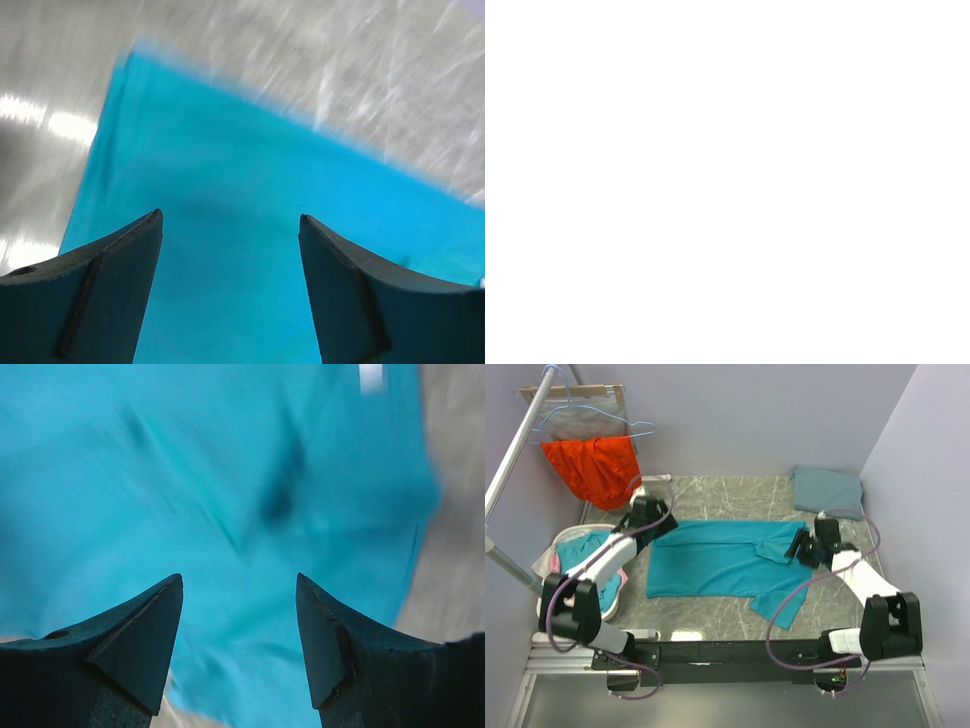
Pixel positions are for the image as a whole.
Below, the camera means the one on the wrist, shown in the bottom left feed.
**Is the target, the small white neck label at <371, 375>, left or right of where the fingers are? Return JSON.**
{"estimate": "right"}

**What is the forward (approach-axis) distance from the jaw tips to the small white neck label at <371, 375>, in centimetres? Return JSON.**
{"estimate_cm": 8.6}

